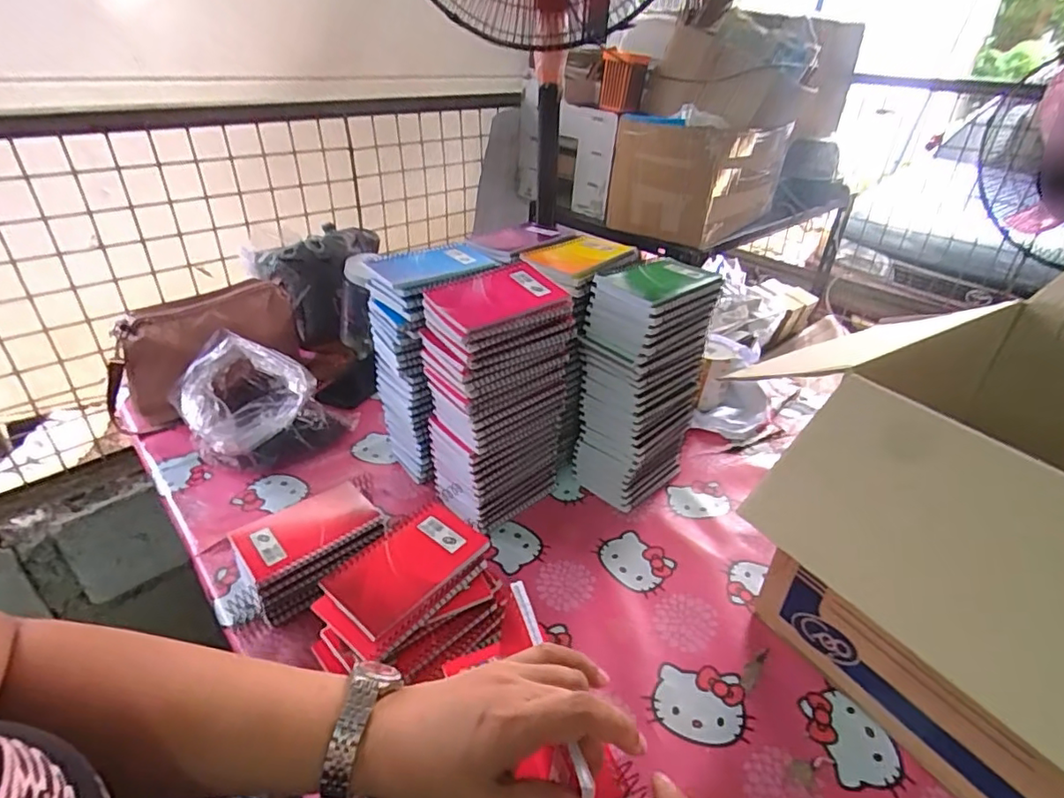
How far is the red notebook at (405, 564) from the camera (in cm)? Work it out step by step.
Opposite edges: (349, 618), (474, 529)
Real size: about 13.9 cm
Size in pixels = sqrt((474 - 349)^2 + (618 - 529)^2) = 153 px
Focal length: about 560 px
Depth = focal length * real size / size in pixels = 560 * 13.9 / 153 = 50.9 cm
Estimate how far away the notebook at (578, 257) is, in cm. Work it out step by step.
Opposite edges: (519, 257), (637, 250)
Real size: about 14.6 cm
Size in pixels = sqrt((637 - 519)^2 + (257 - 250)^2) = 118 px
Depth = focal length * real size / size in pixels = 560 * 14.6 / 118 = 69.3 cm
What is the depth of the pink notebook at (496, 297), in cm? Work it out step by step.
Opposite edges: (429, 326), (560, 286)
Real size: about 14.2 cm
Size in pixels = sqrt((560 - 429)^2 + (326 - 286)^2) = 137 px
Depth = focal length * real size / size in pixels = 560 * 14.2 / 137 = 58.0 cm
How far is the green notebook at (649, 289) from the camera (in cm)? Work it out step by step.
Opposite edges: (591, 300), (721, 277)
Real size: about 15.1 cm
Size in pixels = sqrt((721 - 591)^2 + (300 - 277)^2) = 132 px
Depth = focal length * real size / size in pixels = 560 * 15.1 / 132 = 64.1 cm
